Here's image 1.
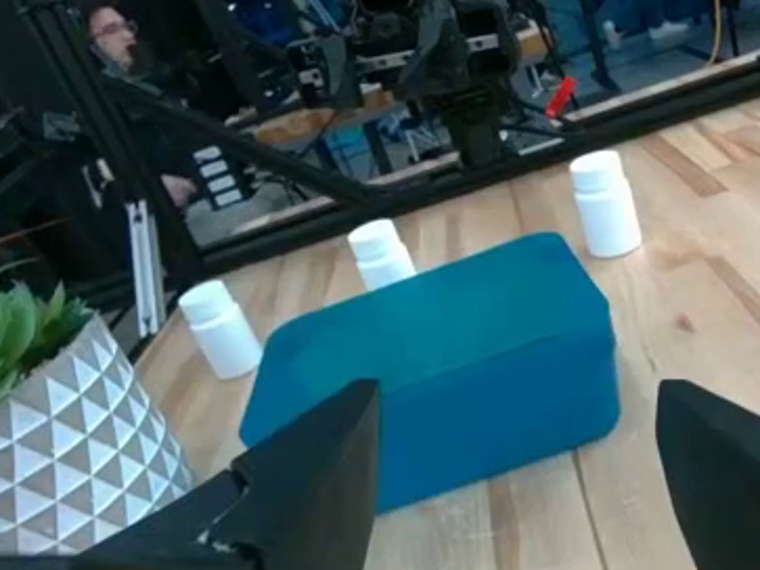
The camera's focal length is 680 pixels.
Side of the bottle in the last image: right.
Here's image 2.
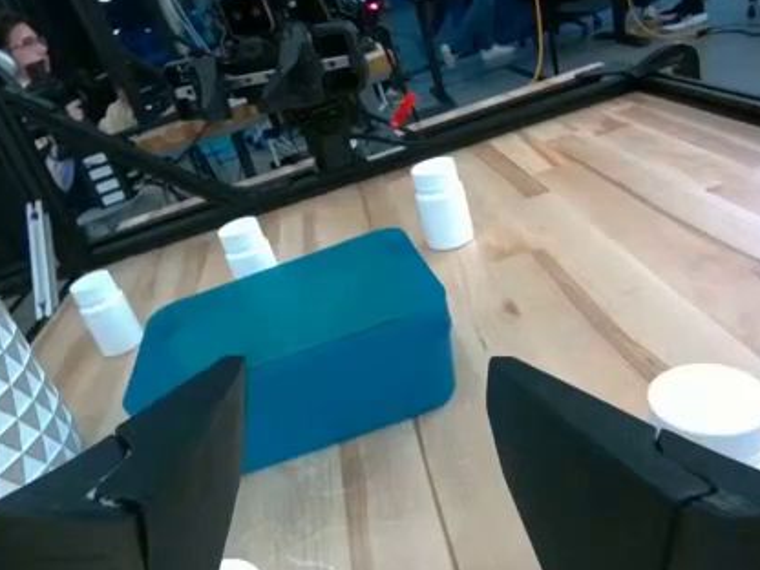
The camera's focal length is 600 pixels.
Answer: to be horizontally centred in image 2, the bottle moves right.
